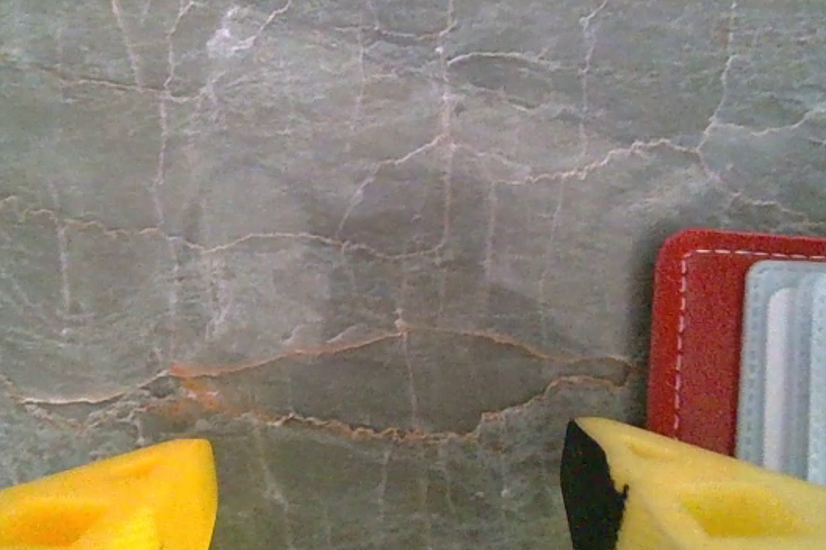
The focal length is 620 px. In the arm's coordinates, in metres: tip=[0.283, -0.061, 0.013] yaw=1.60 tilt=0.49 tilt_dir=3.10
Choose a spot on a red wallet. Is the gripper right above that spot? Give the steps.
Red wallet: pixel (703, 263)
Going straight down, the gripper lands at: (387, 442)
Gap right in the picture ≈ 0.050 m
Gap up in the picture ≈ 0.028 m
Picture right, in the arm's axes = (cos(yaw), sin(yaw)) = (cos(1.60), sin(1.60)) = (-0.029, 1.000)
Picture up, in the arm's axes = (-sin(yaw), cos(yaw)) = (-1.000, -0.029)
Move = gap right * picture right + gap up * picture up = 0.050 * (-0.029, 1.000) + 0.028 * (-1.000, -0.029) = (-0.029, 0.049) m
Target = tip + move = (0.283, -0.061) + (-0.029, 0.049) = (0.254, -0.012) m
Length of the move = sqrt((-0.029)^2 + 0.049^2) = 0.057 m
Lined up (within 0.02 m)? 0.057 >= 0.02, so no
